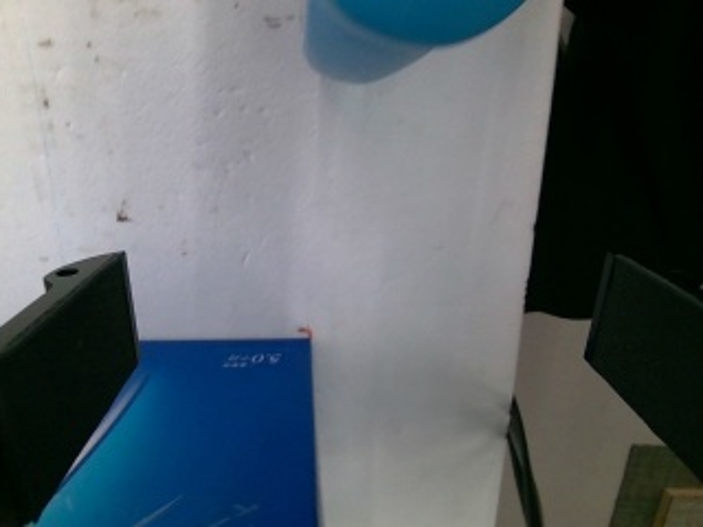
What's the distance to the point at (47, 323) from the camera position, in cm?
6.7
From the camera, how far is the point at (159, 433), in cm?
21.3
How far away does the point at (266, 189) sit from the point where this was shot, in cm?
28.9
